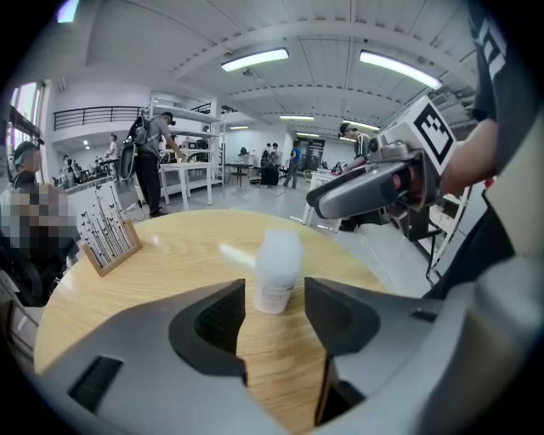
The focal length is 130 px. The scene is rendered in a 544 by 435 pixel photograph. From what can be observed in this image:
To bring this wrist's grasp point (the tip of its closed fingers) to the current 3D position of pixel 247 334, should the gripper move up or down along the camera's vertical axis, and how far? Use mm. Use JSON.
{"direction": "down", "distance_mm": 72}

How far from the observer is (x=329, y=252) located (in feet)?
0.842

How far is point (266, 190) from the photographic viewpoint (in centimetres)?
355.8

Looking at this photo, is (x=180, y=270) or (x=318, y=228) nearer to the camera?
(x=180, y=270)

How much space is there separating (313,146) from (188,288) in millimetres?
5774

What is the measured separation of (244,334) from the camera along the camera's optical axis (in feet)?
0.351

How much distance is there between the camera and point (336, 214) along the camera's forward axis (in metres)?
0.111

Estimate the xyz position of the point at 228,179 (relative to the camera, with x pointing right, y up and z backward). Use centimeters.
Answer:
(-146.4, 121.2, -391.7)

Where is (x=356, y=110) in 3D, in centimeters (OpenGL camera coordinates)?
(252.3, 327.3, -281.2)

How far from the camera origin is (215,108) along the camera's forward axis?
2808mm

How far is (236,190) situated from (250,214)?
10.186 feet

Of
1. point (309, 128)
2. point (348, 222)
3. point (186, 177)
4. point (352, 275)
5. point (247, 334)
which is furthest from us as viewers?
point (309, 128)

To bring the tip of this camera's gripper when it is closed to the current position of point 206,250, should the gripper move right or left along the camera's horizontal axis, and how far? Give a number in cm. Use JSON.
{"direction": "left", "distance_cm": 13.0}

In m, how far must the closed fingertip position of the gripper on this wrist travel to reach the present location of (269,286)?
0.016

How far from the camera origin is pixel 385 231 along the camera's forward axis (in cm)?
198.5

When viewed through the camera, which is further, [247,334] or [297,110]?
[297,110]

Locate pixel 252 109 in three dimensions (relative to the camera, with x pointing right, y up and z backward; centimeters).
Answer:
(-77.3, 403.2, -391.4)

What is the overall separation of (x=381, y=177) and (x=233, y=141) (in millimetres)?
6313

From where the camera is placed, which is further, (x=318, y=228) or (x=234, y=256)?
(x=318, y=228)

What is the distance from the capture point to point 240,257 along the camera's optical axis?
0.708 ft

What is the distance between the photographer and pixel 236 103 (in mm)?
3300

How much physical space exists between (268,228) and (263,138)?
18.672ft

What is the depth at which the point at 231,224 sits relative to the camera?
310mm

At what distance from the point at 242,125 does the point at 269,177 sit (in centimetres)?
328.4

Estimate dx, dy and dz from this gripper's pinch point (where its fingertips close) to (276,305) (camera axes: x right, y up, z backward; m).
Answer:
(-0.005, -0.042, -0.012)

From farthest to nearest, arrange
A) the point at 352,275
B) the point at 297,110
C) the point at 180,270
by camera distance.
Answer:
1. the point at 297,110
2. the point at 352,275
3. the point at 180,270

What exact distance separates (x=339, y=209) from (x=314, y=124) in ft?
19.710
